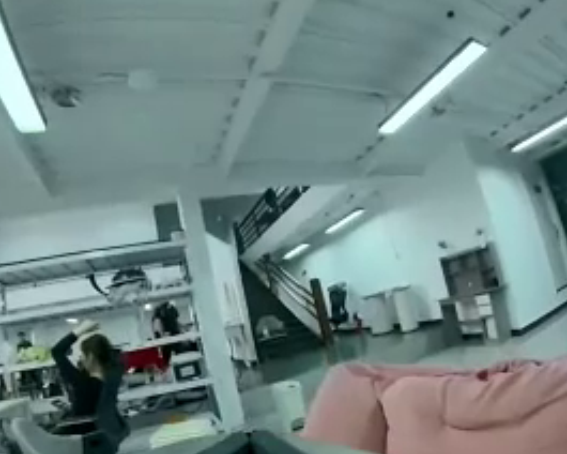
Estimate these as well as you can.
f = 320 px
Straight-line distance, the surface at [146, 410] to the surface at [360, 88]: 3.57 metres.
From the lens, the surface at [146, 410] is about 2.62 metres away.
A straight line from the surface at [326, 395] to the surface at [527, 296] would be 4.54 metres long.
Between the surface at [527, 296] and the surface at [369, 48], the lens is nearest to the surface at [369, 48].
Between the surface at [484, 67] and the surface at [326, 395], the one more in the foreground is the surface at [326, 395].
The surface at [332, 174] is at a depth of 3.96 metres.
The distance from the camera to the surface at [360, 88] is 2.74 metres.
